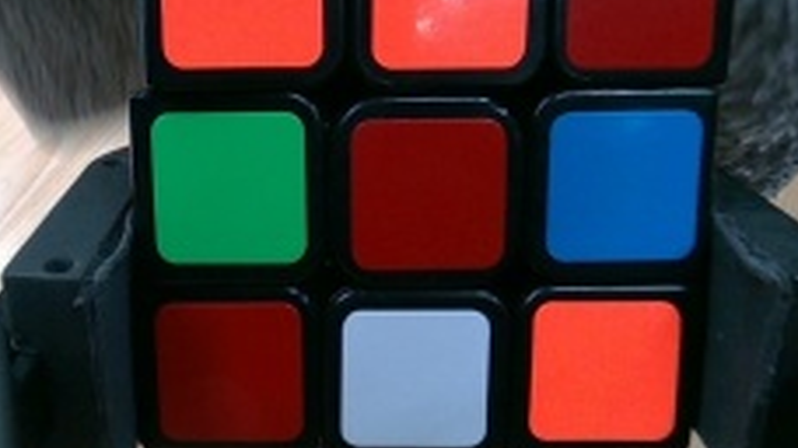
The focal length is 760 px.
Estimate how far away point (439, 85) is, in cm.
8.0
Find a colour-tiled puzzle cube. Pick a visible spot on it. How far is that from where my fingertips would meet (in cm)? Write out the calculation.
Where the fingertips would meet: at (382, 232), depth ≈ 11.4 cm
Colour-tiled puzzle cube: at (425, 110), depth ≈ 8.0 cm
Ahead = object depth − fingertip depth = 8.0 − 11.4 = -3.4 cm
Right of the fingertips ≈ 0.2 cm
Down from the fingertips ≈ -1.5 cm
Straight-line distance = √(ahead² + right² + down²) = √((-3.4)² + 0.2² + (-1.5)²) = 3.7 cm
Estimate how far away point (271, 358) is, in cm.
8.5
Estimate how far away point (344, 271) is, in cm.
8.4
